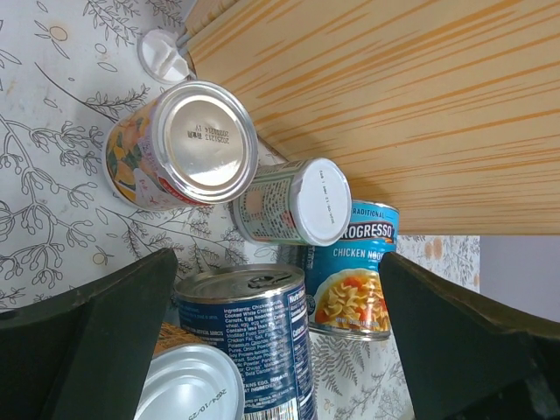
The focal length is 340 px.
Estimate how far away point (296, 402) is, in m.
0.200
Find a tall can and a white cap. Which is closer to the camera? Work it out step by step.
Tall can: pixel (346, 308), depth ~ 26.8 cm
White cap: pixel (162, 61), depth ~ 22.2 cm
Depths: 22.2 < 26.8
Closer: white cap
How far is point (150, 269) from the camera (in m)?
0.125
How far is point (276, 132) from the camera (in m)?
0.276
